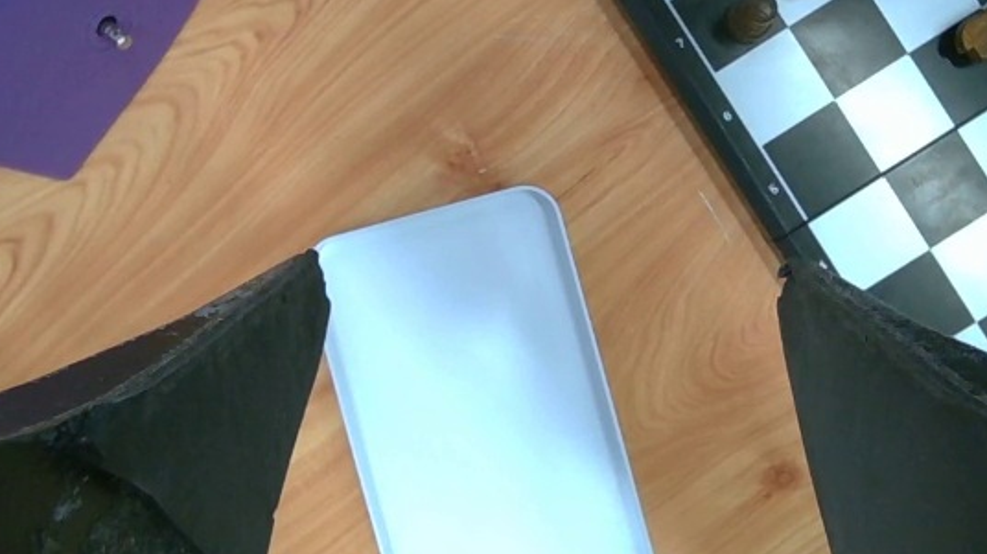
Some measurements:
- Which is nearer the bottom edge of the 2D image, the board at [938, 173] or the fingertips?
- The fingertips are nearer the bottom of the 2D image than the board at [938, 173].
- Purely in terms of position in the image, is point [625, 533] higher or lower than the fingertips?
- In the image, point [625, 533] appears lower than the fingertips.
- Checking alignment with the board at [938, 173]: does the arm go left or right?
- To center on the board, the arm must translate right.
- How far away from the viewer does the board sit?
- From where the picture was taken, the board is about 289 mm away.
